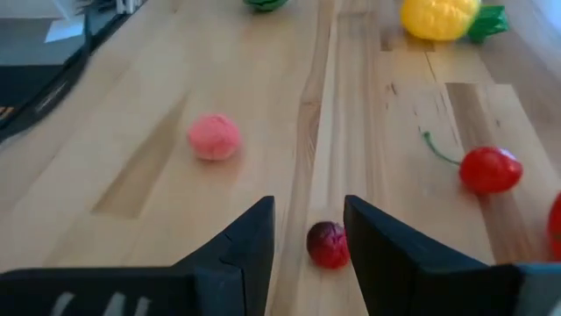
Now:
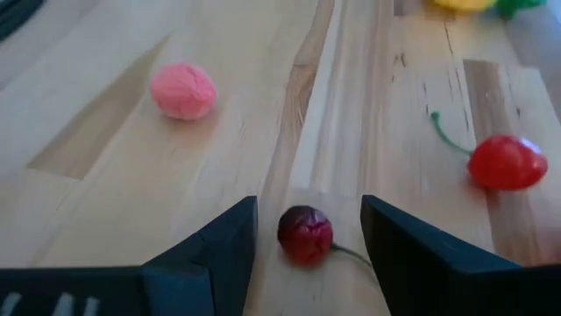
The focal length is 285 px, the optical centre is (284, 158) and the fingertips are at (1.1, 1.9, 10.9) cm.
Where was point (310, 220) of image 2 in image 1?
[332, 233]
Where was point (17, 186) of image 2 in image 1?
[85, 228]
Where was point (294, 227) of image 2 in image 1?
[320, 240]
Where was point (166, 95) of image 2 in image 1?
[202, 142]
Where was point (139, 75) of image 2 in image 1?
[171, 127]
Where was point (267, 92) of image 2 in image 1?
[281, 129]
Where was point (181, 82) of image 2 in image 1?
[213, 130]
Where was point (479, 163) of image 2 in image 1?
[467, 172]
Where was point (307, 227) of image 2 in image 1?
[331, 239]
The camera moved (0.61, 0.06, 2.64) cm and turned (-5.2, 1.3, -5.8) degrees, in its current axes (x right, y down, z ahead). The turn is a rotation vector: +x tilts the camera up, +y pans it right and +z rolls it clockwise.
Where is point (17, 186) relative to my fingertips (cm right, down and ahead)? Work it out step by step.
Same point in image 1: (85, 228)
Lens distortion: small
With the camera's turn undone = (85, 228) rotated by (5.2, -1.3, 5.8) degrees = (73, 181)
Disparity in x = 73 − 17 = 56 px
Pixels from centre = 73 − 284 = -211 px
Depth = (focal length × move right − pixels from centre × move ahead) / disparity = (285 × 0.61 − (-211) × 2.64) / 56 = (173.85 − (-557.04)) / 56 = 730.89 / 56 = 13.1 cm
Right of the camera ≈ -12.5 cm
Down from the camera ≈ 1.3 cm
Offset = (right, down, depth) − fingertips = (-12.5, 1.3, 13.1) − (1.1, 1.9, 10.9) = (-13.6, -0.6, 2.2) cm
Between the fingers? no
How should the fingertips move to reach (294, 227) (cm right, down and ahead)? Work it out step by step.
Same point in image 1: (320, 240)
Lens distortion: small
With the camera's turn undone = (320, 240) rotated by (5.2, -1.3, 5.8) degrees = (306, 215)
Disparity in x = 306 − 294 = 12 px
Pixels from centre = 306 − 284 = 22 px
Depth = (focal length × move right − pixels from centre × move ahead) / disparity = (285 × 0.61 − 22 × 2.64) / 12 = (173.85 − 58.08) / 12 = 115.77 / 12 = 9.6 cm
Right of the camera = (x − centre x) × depth / focal length = (294 − 284) × 9.6 / 285 = 0.3 cm
Down from the camera = (y − centre y) × depth / focal length = (227 − 158) × 9.6 / 285 = 2.3 cm
Offset = (right, down, depth) − fingertips = (0.3, 2.3, 9.6) − (1.1, 1.9, 10.9) = (-0.8, 0.4, -1.3) cm
Between the fingers? yes
